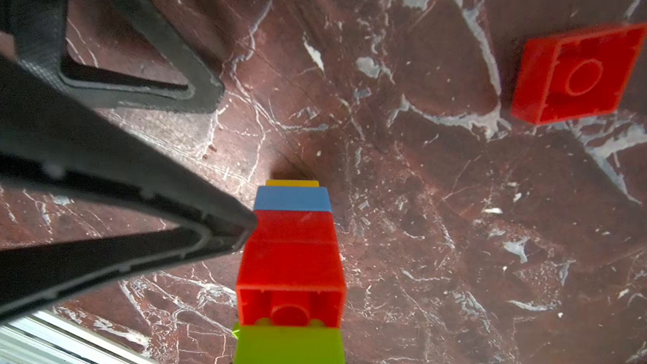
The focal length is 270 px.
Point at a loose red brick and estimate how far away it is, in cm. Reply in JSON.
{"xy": [578, 73], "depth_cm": 11.6}
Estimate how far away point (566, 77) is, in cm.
11.5
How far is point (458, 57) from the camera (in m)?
0.13
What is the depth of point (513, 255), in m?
0.19
